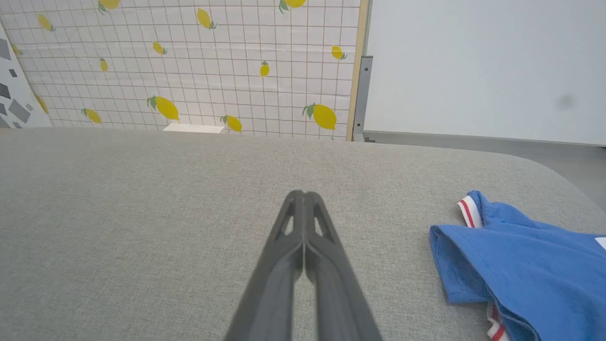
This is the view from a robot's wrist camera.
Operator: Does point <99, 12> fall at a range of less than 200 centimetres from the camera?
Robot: yes
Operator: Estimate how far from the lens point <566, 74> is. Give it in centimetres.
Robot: 86.3 centimetres
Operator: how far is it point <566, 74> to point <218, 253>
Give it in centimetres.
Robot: 114.9 centimetres
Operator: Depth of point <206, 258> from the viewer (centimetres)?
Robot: 24.7 centimetres
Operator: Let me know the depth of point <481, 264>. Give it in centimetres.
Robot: 21.5 centimetres
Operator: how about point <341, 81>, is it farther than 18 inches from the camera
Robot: yes
